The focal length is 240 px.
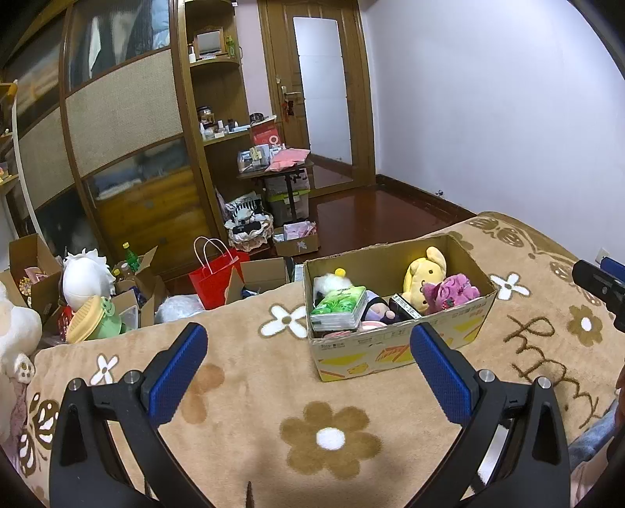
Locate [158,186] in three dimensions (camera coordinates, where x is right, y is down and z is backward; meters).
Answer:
(-0.814, -0.371, -1.080)

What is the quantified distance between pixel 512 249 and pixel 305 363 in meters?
0.540

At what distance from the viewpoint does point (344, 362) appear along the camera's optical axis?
0.267m

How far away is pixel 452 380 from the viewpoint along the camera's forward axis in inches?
2.56

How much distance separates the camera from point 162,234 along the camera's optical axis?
47.15 inches

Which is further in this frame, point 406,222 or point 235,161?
point 406,222

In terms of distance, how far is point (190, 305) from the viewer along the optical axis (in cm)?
81.6

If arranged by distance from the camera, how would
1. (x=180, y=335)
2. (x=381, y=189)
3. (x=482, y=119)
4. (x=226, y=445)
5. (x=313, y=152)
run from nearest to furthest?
(x=180, y=335) → (x=226, y=445) → (x=482, y=119) → (x=313, y=152) → (x=381, y=189)

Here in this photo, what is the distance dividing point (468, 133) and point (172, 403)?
5.800ft

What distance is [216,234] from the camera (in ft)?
4.132

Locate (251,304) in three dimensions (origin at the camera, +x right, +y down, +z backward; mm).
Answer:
(-110, 94, -445)

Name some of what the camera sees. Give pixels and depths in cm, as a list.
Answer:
- green tissue pack (340, 309): 26.2 cm
- cardboard box (402, 344): 25.8 cm

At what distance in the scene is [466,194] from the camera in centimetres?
138.5

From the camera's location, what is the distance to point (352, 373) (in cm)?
28.7

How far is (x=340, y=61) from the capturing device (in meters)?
1.545

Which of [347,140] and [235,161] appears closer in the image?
[235,161]

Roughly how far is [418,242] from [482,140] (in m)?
1.380

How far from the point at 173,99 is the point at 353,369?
1251 millimetres
